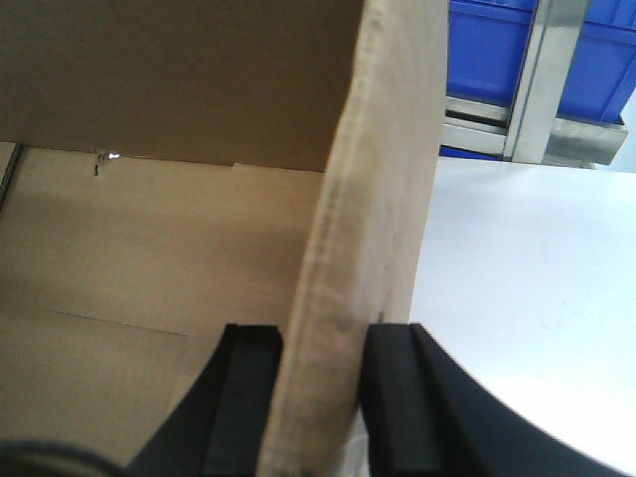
From the camera's viewpoint, is point <389, 383> closer in than point <586, 383>? (Y/N) Y
how far away is point <126, 388> from the box @ <219, 243>
Roughly is fine. If it isn't there, say "n/a". 119 mm
